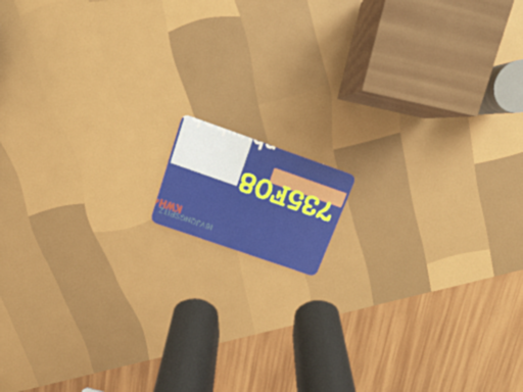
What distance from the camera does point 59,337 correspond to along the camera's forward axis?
0.613 feet

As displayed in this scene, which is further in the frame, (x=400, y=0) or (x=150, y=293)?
(x=150, y=293)

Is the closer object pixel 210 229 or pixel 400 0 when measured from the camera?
pixel 400 0

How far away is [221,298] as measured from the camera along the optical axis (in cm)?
18.3

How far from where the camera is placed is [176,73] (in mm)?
162

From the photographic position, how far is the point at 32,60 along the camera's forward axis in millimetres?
161

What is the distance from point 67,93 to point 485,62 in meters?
0.169

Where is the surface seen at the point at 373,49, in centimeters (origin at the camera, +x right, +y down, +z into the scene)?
(3.8, -4.9, 12.1)

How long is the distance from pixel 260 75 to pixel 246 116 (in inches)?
0.76

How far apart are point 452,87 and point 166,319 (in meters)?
0.164

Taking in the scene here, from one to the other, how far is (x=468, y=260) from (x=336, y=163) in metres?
0.083

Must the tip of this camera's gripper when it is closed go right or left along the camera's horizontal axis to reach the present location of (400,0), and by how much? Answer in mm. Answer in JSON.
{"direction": "right", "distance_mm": 47}

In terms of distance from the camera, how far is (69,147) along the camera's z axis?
16.8cm

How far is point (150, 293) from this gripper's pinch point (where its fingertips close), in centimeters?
8.9

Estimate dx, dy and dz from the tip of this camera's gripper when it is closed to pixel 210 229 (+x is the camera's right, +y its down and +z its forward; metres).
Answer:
(-0.023, -0.023, 0.063)

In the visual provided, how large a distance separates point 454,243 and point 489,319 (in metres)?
0.047

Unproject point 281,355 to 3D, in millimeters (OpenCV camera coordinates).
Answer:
(11, 85, 190)

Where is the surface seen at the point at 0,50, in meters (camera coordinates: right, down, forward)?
(-0.116, -0.065, 0.160)

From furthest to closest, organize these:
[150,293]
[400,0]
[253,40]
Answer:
[150,293] → [253,40] → [400,0]

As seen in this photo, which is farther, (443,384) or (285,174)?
(443,384)

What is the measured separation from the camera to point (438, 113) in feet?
0.457

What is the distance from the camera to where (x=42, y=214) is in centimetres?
17.4

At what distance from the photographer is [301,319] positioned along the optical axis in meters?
0.103

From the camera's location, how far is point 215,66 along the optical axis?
161 mm

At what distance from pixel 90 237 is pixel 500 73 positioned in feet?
0.631

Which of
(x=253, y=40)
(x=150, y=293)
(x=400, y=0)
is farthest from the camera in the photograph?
(x=150, y=293)

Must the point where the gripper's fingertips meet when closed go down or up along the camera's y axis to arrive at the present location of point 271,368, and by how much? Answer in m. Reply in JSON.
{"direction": "down", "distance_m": 0.053}
